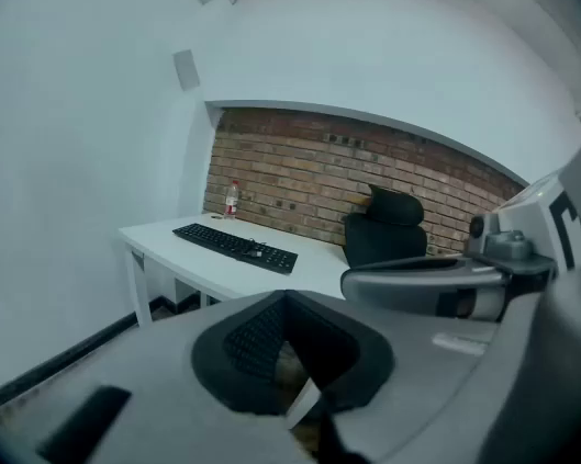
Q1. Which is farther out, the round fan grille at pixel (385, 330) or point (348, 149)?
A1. This image doesn't seem to have a round fan grille in it.

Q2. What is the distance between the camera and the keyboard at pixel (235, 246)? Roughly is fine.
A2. The keyboard at pixel (235, 246) sits about 526 mm away.

